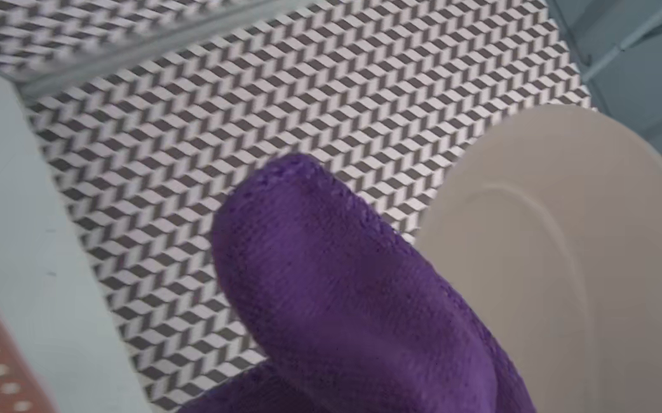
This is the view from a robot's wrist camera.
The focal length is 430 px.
Depth of the point at (196, 8) from the viewer, in millimeters? Around 729 millimeters.
From the camera's point of view, is the point at (363, 77) or the point at (295, 275) farther away? The point at (363, 77).
Can you measure the point at (212, 46) to the point at (161, 408), in millimeters? Around 545 millimeters.
How much deeper does the point at (161, 408) sit in the image than the point at (326, 403), in millimeters? Around 626 millimeters.
Estimate depth: the point at (138, 361). I need it in millimeters. Around 722 millimeters.
What's the distance to the point at (212, 46) from the camera position, in millimeters? Around 747 millimeters.
